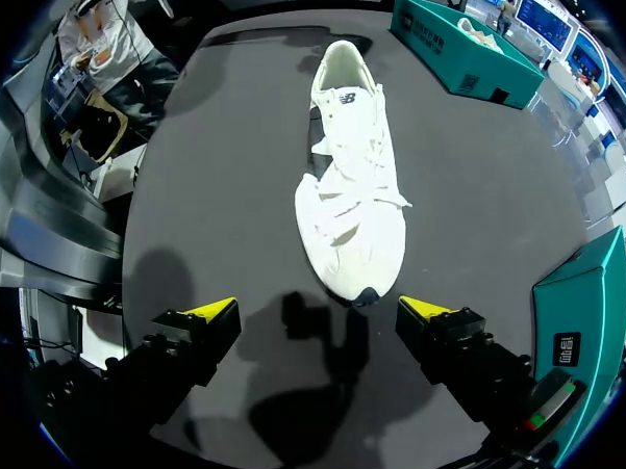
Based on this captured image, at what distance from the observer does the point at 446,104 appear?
1.016ft

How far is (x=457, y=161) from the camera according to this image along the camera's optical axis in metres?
0.270

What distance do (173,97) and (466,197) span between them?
1.985 ft

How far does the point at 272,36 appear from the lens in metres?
0.421

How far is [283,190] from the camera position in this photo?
0.266 meters

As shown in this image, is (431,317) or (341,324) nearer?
(431,317)

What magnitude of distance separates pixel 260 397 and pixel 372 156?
0.278m

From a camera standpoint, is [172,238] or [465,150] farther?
[465,150]

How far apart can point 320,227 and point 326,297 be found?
79 millimetres

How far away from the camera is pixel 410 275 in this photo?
0.228 m

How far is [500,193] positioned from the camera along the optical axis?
0.822ft

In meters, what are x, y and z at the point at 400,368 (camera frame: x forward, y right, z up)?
(0.196, 0.094, -0.149)

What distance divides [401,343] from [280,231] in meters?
0.186

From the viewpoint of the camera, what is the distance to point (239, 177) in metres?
0.276

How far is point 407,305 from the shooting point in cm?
9.7

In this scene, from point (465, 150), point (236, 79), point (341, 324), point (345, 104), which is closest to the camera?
point (345, 104)

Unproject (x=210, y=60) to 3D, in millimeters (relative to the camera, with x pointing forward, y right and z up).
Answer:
(398, -274, 450)

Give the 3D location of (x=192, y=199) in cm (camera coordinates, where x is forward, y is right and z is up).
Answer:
(27.0, -16.7, 4.7)

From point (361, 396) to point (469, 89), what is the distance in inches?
22.04

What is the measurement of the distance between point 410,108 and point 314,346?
382mm

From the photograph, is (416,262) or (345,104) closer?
(345,104)

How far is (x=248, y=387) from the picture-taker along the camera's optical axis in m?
0.197

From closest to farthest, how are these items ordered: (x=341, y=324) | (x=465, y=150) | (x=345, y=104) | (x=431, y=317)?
(x=431, y=317)
(x=345, y=104)
(x=341, y=324)
(x=465, y=150)
